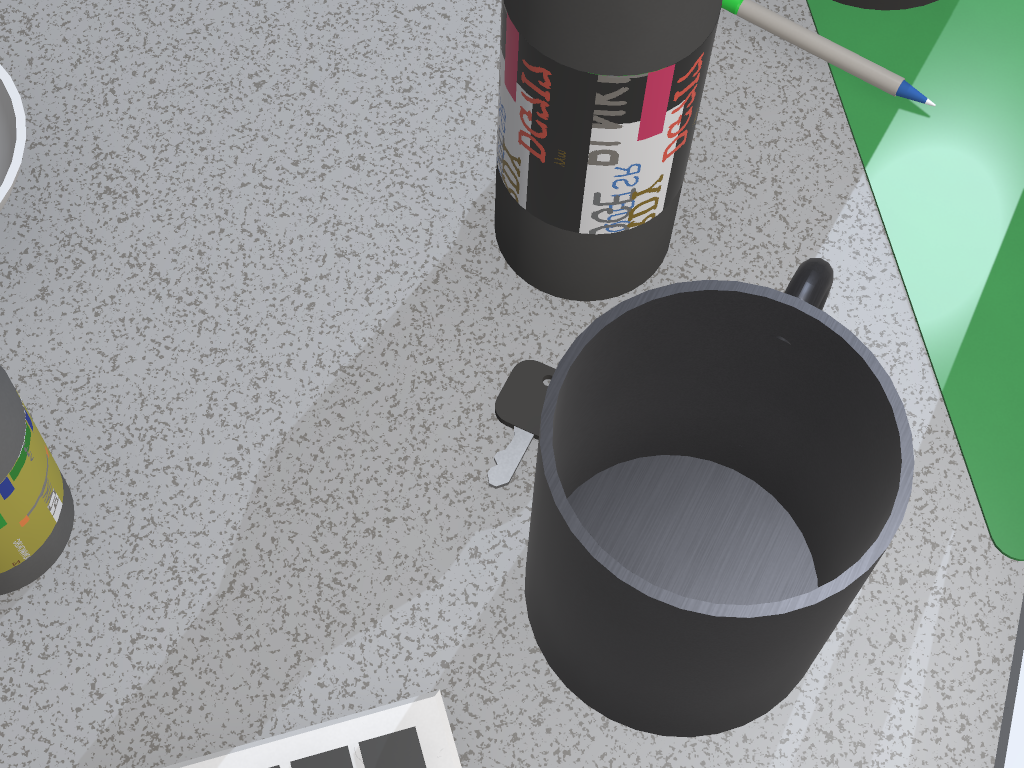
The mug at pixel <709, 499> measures 0.088 meters across.
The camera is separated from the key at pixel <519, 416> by 0.484 meters.
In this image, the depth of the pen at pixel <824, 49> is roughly 0.551 meters.
